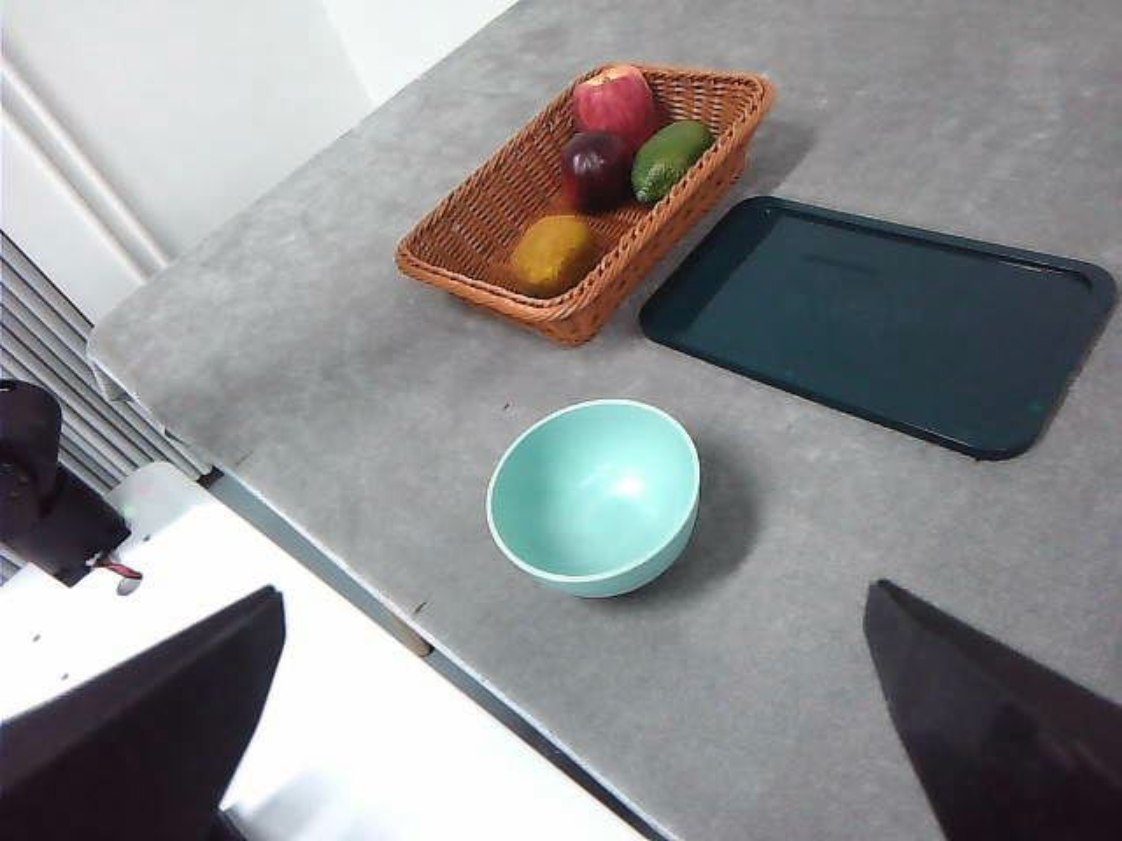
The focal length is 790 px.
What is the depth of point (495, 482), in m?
0.44
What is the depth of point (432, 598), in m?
0.48
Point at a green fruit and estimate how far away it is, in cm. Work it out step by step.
Pixel: (663, 158)
Opposite edges: (633, 190), (700, 123)
Apparent span = √((700 - 633)² + (190 - 123)²) = 95 px
Actual span ≈ 7.3 cm
Depth = focal length · actual span / apparent span = 790 · 7.3 / 95 = 60.7 cm
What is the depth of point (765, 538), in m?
0.44
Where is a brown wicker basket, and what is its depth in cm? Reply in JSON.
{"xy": [458, 249], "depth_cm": 65.0}
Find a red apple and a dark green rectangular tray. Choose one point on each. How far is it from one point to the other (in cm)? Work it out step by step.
Red apple: pixel (614, 104), depth ≈ 65.0 cm
Dark green rectangular tray: pixel (949, 340), depth ≈ 48.7 cm
Gap in the image plane ≈ 28.8 cm
Depth gap = 65.0 - 48.7 = 16.3 cm
Total distance = √(gap in the image plane² + depth gap²) = √(28.8² + 16.3²) = 33.1 cm
